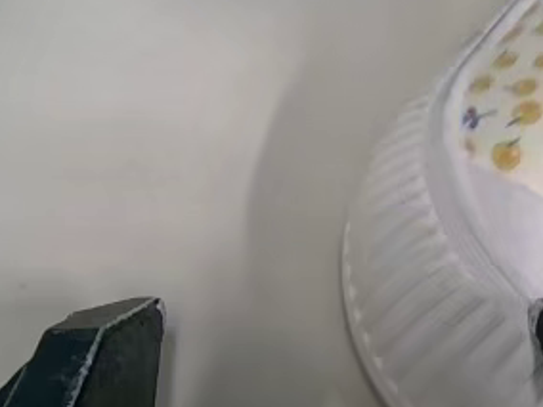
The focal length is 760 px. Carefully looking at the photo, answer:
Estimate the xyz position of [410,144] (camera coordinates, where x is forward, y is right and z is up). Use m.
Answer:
(0.125, 0.023, 0.010)

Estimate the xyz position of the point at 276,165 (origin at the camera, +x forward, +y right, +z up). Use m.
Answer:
(0.145, 0.001, 0.007)

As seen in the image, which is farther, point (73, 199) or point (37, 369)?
point (73, 199)

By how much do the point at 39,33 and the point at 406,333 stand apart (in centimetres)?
9.0

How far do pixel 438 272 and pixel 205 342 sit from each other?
3.7cm

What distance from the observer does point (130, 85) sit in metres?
0.146

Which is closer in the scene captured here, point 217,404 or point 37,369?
point 37,369

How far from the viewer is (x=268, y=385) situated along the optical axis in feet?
0.371

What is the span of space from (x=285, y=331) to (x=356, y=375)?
14mm

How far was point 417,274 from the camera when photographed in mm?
111

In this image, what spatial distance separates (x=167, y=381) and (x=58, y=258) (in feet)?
0.085

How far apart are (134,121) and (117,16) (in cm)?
2.8

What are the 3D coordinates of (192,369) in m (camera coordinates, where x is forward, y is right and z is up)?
(0.111, -0.012, -0.025)

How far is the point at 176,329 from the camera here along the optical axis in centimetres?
11.5

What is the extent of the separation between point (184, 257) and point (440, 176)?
4.3cm

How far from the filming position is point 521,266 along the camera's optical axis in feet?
0.351

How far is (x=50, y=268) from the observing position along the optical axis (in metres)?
0.116

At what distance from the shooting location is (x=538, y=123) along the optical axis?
0.379 feet

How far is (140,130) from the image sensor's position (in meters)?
0.140

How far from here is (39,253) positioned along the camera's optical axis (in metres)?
0.117
